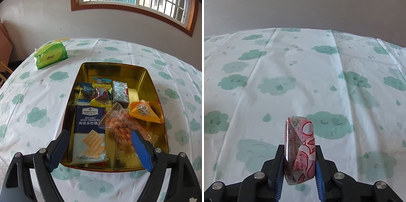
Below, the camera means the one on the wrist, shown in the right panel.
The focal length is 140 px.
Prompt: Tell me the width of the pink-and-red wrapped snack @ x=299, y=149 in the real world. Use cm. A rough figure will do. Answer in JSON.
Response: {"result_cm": 2}

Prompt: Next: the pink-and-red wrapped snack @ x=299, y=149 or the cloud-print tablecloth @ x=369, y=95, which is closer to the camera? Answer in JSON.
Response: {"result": "pink-and-red wrapped snack"}

